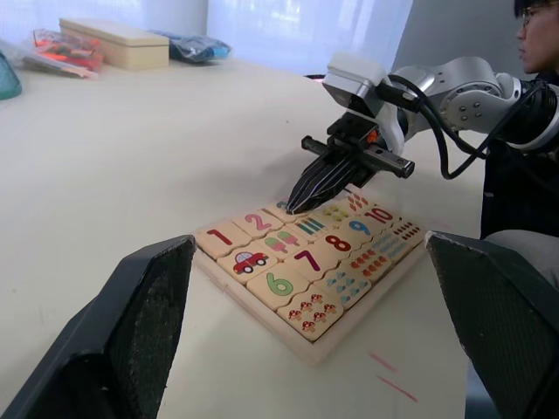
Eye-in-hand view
Ranking point (214, 394) and point (254, 222) by distance from the camera, which comes out farther?
point (254, 222)
In this picture, how far from the camera is point (339, 394)?
0.175 metres
Estimate depth: point (502, 317).
0.069 metres
Estimate the real-world distance between point (214, 394) and point (502, 317).
0.139 metres
please estimate depth for point (174, 319)
0.082 metres
Work out how far point (310, 189) is from the camera's viewpoint.
0.299 metres
At what distance from the camera does point (479, 284) appear?
0.077 metres
Work out how far point (479, 284) is from point (339, 394).
0.127 metres
